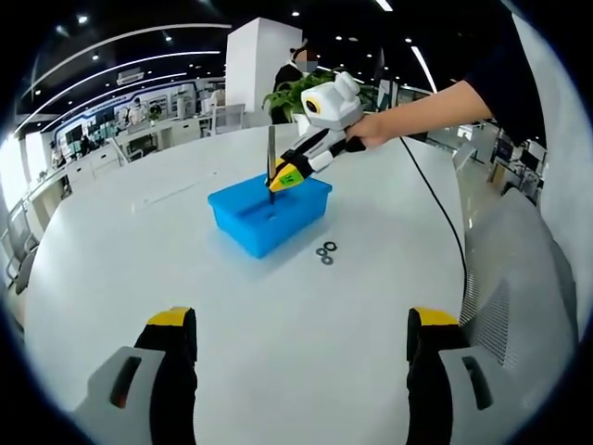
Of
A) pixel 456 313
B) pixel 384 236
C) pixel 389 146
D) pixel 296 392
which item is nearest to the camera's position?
pixel 296 392

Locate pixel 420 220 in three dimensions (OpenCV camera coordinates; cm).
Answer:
(24.5, -0.8, 34.7)

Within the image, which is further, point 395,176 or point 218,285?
point 395,176

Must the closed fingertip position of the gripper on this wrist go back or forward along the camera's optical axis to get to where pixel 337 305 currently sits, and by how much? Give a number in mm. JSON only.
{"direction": "forward", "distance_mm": 82}

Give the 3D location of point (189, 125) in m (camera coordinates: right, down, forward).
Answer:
(-1.450, -1.283, 2.028)

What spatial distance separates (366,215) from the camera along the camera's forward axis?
0.348 metres

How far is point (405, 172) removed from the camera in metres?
0.582

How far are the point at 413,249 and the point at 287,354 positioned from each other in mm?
242

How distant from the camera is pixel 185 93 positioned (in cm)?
389.8

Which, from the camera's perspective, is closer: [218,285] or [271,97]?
[218,285]

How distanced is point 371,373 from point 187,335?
6.20 inches

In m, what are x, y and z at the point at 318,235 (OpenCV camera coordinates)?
(0.027, 0.017, 0.295)

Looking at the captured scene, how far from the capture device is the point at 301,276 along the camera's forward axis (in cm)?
22.9

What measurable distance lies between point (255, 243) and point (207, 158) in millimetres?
526

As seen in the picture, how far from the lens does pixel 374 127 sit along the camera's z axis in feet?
0.848

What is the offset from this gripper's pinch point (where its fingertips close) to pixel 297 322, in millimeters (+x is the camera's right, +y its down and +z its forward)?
(-6, 40, 64)

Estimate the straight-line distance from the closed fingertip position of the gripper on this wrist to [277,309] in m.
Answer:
0.086

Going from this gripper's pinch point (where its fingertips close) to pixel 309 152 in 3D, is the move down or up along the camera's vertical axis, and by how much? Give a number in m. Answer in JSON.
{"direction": "up", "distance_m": 0.159}

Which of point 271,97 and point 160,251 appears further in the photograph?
point 271,97

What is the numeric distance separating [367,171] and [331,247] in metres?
0.373

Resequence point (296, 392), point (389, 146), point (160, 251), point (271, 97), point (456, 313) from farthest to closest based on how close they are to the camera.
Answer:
point (389, 146) > point (271, 97) > point (160, 251) > point (456, 313) > point (296, 392)

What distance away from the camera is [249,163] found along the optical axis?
54.8cm

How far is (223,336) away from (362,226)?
263 mm

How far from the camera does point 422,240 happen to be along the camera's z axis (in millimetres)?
293

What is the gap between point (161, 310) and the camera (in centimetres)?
16.6

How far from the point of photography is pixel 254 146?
0.720 meters

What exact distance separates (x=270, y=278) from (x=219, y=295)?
6.4 centimetres
